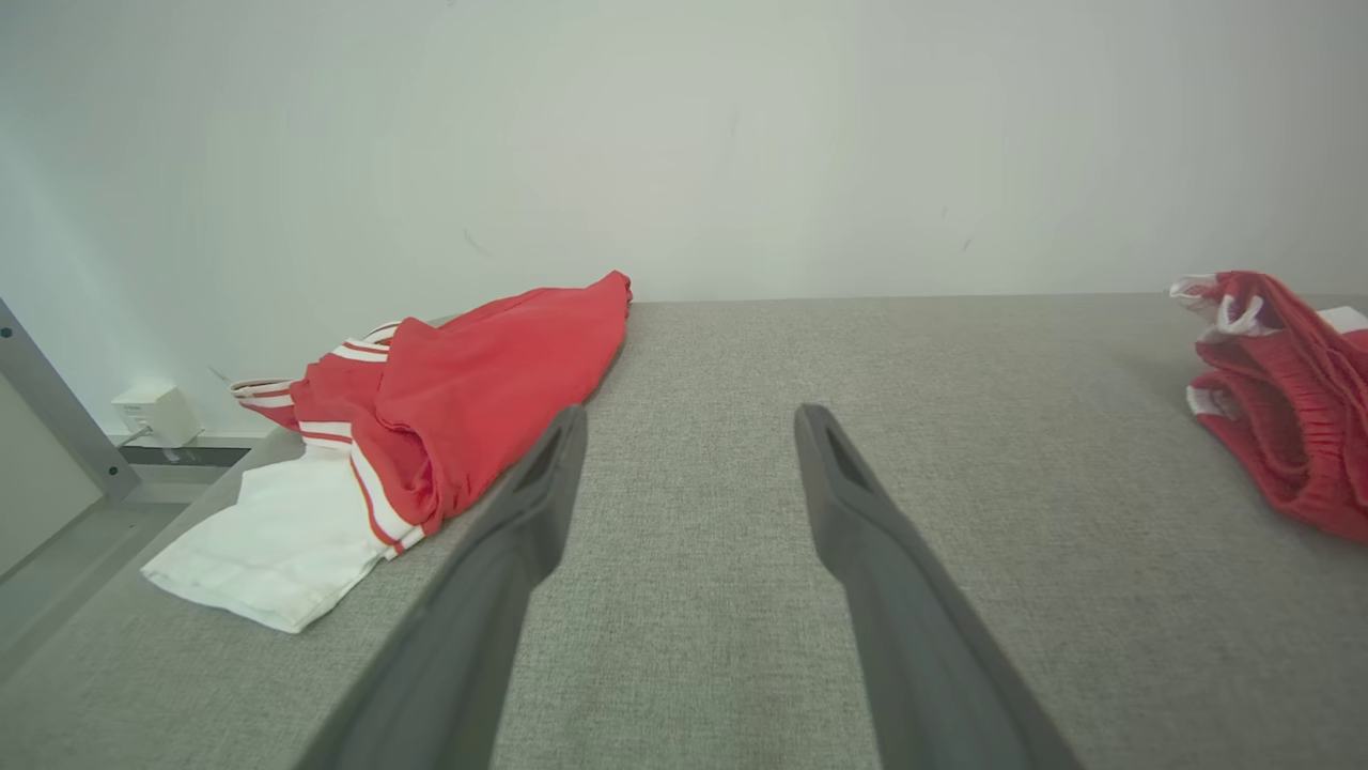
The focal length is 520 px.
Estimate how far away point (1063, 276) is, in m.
0.60
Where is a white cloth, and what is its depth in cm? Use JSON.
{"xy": [268, 563], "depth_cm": 23.3}
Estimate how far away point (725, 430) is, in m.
0.28
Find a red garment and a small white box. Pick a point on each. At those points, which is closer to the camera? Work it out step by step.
Red garment: pixel (430, 399), depth ≈ 27.1 cm
Small white box: pixel (154, 407), depth ≈ 71.2 cm
Comparison: 27.1 < 71.2
Closer: red garment
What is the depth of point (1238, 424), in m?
0.25
